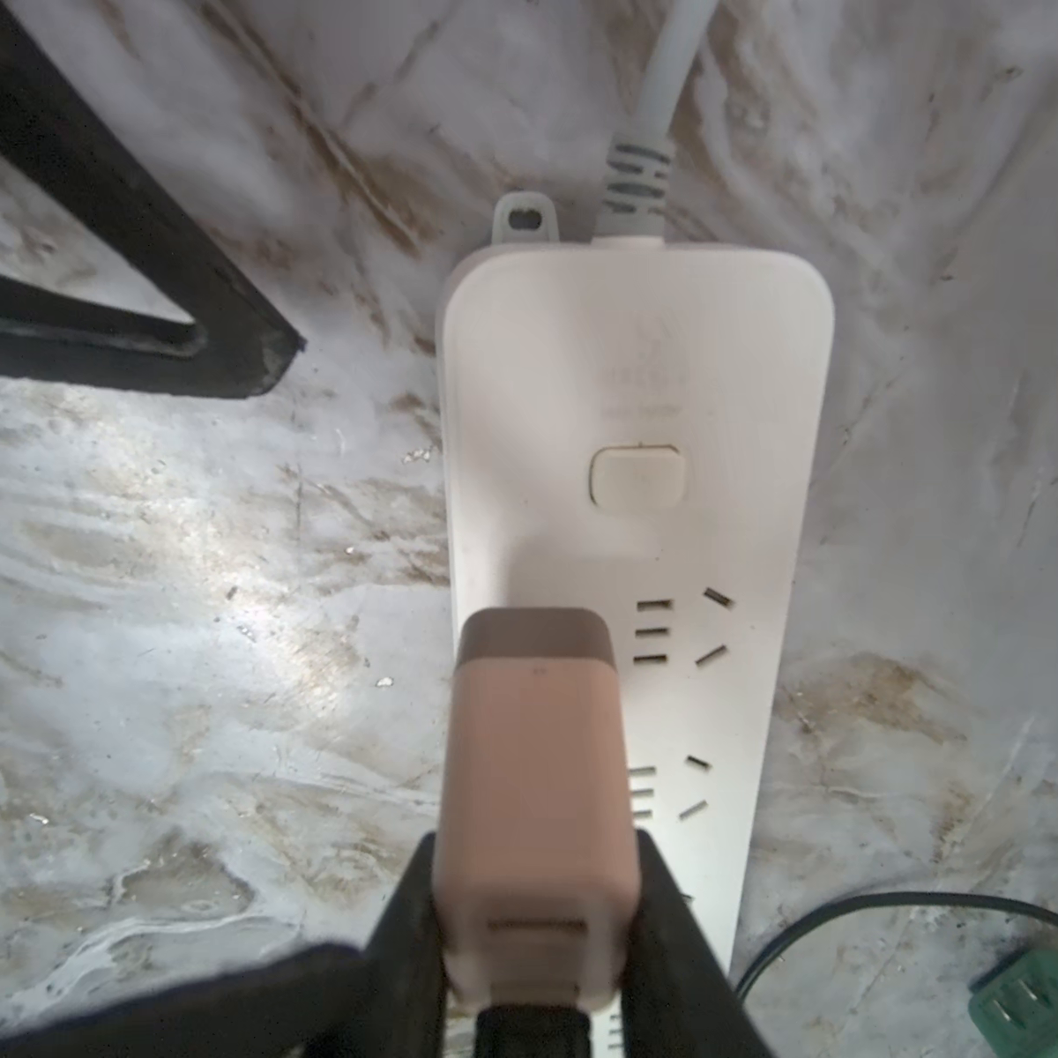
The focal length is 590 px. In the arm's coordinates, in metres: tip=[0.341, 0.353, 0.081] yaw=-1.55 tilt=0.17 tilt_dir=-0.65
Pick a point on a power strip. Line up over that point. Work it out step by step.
Power strip: pixel (633, 358)
Going straight down, the gripper lands at: (539, 863)
Gap right in the image ≈ 0.017 m
Gap up in the image ≈ 0.072 m
Image right, in the arm's axes = (cos(yaw), sin(yaw)) = (cos(-1.55), sin(-1.55)) = (0.021, -1.000)
Image up, in the arm's axes = (-sin(yaw), cos(yaw)) = (1.000, 0.021)
Move = gap right × image right + gap up × image up = 0.017 × (0.021, -1.000) + 0.072 × (1.000, 0.021) = (0.072, -0.015) m
Goal = tip + move = (0.341, 0.353) + (0.072, -0.015) = (0.413, 0.338) m
Distance to move = √(0.072² + (-0.015)²) = 0.074 m
Lined up already (within 0.02 m)? 0.074 ≥ 0.02, so no
